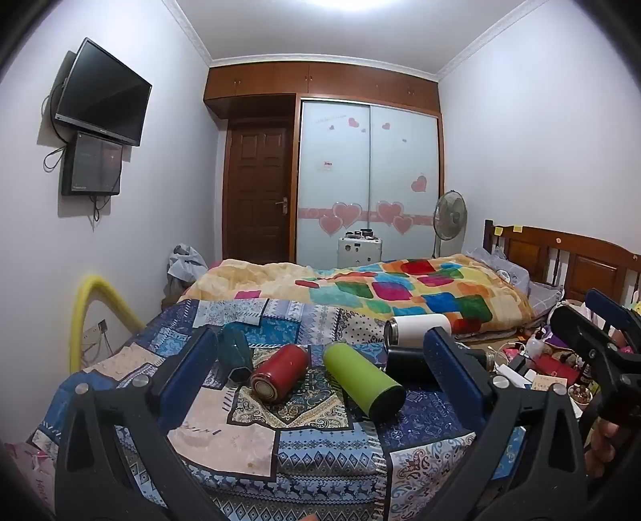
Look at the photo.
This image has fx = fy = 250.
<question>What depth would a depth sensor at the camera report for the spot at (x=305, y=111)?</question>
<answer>7.0 feet</answer>
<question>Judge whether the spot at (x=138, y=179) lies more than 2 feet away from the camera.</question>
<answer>yes</answer>
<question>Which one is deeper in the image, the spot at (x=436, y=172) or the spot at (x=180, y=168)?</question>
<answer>the spot at (x=436, y=172)</answer>
